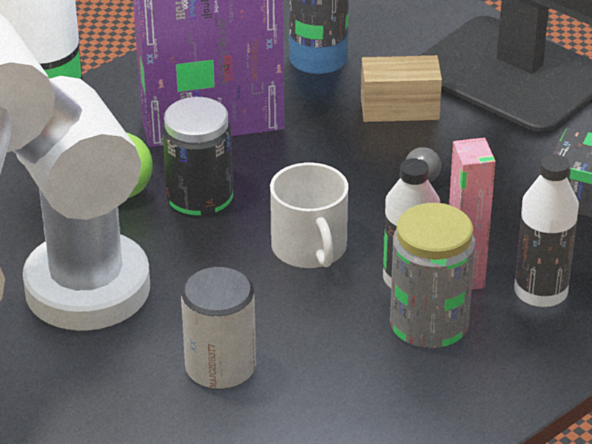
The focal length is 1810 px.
<question>How far do you reckon point (420, 217) is from the jar near (197, 156)?
A. 0.07 m B. 0.03 m C. 0.14 m D. 0.30 m</question>
<answer>D</answer>
<question>Point (429, 309) vs point (384, 112), which is nearer the lens?
A. point (429, 309) B. point (384, 112)</question>
<answer>A</answer>
<question>Estimate how far from the lens the block near (400, 88) is.
A. 1.35 m B. 2.20 m C. 0.82 m</question>
<answer>B</answer>
<question>Give the 3D distance separating the block near (400, 88) and the can near (219, 327).
A. 0.93 m B. 0.52 m</question>
<answer>B</answer>
<question>From this vantage point, how far off is the can near (219, 327)?
A. 3.45 m B. 1.81 m</question>
<answer>B</answer>
<question>Is point (288, 90) at a shallower depth than the mug near (308, 227)?
A. No B. Yes</question>
<answer>A</answer>
